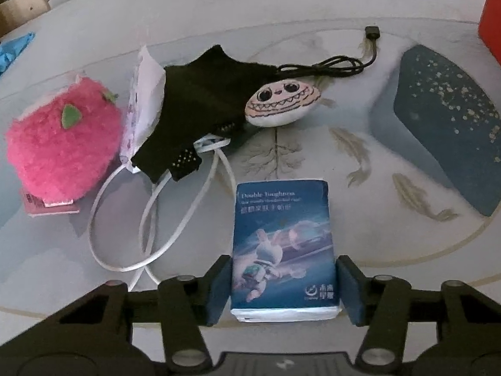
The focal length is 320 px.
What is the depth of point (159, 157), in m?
0.184
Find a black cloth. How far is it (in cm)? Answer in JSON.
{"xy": [205, 100], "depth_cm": 21.4}
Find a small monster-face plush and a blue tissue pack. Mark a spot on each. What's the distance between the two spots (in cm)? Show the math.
Small monster-face plush: at (283, 100), depth ≈ 20.5 cm
Blue tissue pack: at (283, 243), depth ≈ 14.0 cm
Gap in the image plane ≈ 8.0 cm
Depth gap = 20.5 - 14.0 = 6.5 cm
Total distance = √(gap in the image plane² + depth gap²) = √(8.0² + 6.5²) = 10.3 cm
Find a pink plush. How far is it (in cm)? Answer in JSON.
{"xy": [63, 148], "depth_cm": 16.3}
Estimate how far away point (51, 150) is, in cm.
15.9
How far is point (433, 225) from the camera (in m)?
0.185
